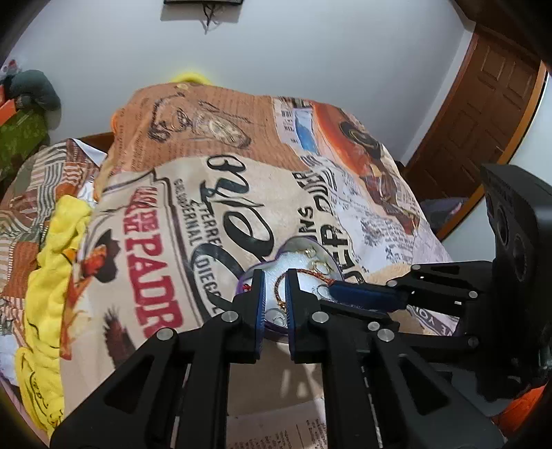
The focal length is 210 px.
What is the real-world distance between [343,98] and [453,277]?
5.020 feet

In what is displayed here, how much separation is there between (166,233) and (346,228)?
229 mm

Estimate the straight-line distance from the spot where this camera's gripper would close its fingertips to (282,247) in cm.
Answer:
7.1

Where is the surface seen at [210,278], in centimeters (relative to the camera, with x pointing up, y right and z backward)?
(-5.1, -6.0, -18.1)

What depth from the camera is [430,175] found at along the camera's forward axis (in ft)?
5.264

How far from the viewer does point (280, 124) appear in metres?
0.556

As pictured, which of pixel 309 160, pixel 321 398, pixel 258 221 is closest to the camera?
pixel 321 398

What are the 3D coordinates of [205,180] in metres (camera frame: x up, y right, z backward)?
(0.057, -0.096, -0.271)

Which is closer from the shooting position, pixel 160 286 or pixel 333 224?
pixel 160 286

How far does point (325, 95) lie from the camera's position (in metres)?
1.230

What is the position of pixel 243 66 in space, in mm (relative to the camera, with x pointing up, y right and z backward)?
(878, -186, -952)

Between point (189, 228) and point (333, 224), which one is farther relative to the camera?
point (333, 224)

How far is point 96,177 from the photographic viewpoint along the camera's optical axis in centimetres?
34.5

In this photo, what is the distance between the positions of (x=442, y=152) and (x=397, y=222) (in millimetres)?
1844

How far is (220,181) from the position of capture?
0.270 meters

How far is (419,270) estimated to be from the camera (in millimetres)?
130

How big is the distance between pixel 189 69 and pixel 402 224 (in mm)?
1213

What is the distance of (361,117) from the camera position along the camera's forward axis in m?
1.434

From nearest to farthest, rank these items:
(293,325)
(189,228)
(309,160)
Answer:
(293,325) < (189,228) < (309,160)

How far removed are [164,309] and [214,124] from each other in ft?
1.190

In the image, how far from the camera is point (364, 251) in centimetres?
25.9

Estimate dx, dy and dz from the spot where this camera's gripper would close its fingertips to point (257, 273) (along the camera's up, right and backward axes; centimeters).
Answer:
(0.6, -1.1, 1.2)

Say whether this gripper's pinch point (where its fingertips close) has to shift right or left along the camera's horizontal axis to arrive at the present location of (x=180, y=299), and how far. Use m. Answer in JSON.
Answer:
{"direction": "left", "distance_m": 0.078}

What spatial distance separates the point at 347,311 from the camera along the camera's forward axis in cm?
10.1

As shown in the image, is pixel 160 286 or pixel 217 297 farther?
pixel 217 297

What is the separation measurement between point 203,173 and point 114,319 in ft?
0.720

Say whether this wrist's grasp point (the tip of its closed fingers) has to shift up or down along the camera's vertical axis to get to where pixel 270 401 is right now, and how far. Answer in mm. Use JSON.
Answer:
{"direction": "down", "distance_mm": 101}
